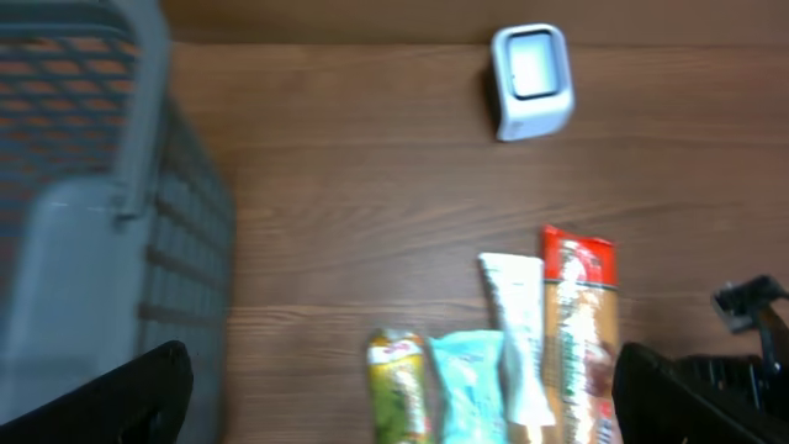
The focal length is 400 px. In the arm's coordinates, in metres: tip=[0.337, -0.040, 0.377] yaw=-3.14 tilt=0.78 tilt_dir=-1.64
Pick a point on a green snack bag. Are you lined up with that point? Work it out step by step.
Green snack bag: at (396, 358)
Going straight down, the gripper lands at: (371, 356)
Offset right in the image ≈ 0.026 m
Offset up in the image ≈ -0.001 m
Image right, in the arm's axes = (cos(yaw), sin(yaw)) = (cos(-3.14), sin(-3.14)) = (-1.000, -0.002)
Image up, in the arm's axes = (-sin(yaw), cos(yaw)) = (0.002, -1.000)
Move = offset right × image right + offset up × image up = 0.026 × (-1.000, -0.002) + (-0.001) × (0.002, -1.000) = (-0.026, 0.001) m
Goal = tip + move = (0.337, -0.040) + (-0.026, 0.001) = (0.311, -0.039) m
Length of the move = √((-0.026)² + 0.001²) = 0.026 m
Lined up (within 0.02 m)? 0.026 ≥ 0.02, so no
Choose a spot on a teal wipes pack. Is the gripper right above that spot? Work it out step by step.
Teal wipes pack: at (466, 352)
Going straight down, the gripper lands at: (371, 356)
Offset right in the image ≈ 0.105 m
Offset up in the image ≈ 0.006 m
Image right, in the arm's axes = (cos(yaw), sin(yaw)) = (cos(-3.14), sin(-3.14)) = (-1.000, -0.002)
Image up, in the arm's axes = (-sin(yaw), cos(yaw)) = (0.002, -1.000)
Move = offset right × image right + offset up × image up = 0.105 × (-1.000, -0.002) + 0.006 × (0.002, -1.000) = (-0.105, -0.006) m
Goal = tip + move = (0.337, -0.040) + (-0.105, -0.006) = (0.232, -0.046) m
Length of the move = √((-0.105)² + (-0.006)²) = 0.105 m
Lined up (within 0.02 m)? 0.105 ≥ 0.02, so no
